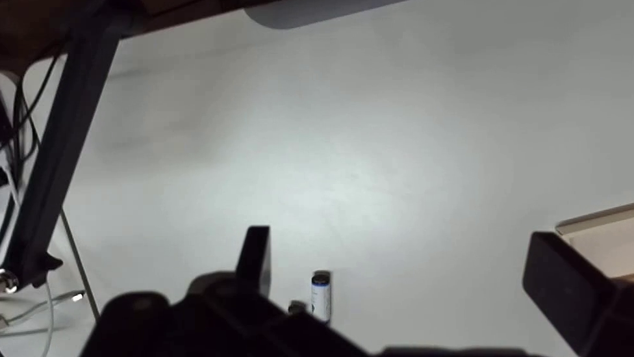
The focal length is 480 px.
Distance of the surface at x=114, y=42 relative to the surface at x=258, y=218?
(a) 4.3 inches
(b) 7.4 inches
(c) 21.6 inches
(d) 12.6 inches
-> d
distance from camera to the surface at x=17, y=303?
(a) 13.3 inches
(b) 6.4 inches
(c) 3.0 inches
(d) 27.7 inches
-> d
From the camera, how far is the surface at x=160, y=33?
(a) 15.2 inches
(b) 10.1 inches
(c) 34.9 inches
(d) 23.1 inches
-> d
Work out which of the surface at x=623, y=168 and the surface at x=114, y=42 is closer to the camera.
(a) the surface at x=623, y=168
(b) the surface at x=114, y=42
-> b
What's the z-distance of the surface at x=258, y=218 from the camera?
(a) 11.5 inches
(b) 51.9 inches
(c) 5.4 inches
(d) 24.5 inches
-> d
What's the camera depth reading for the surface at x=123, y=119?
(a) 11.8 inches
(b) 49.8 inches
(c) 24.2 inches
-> c
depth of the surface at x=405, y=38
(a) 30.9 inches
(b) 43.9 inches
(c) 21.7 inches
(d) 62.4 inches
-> c
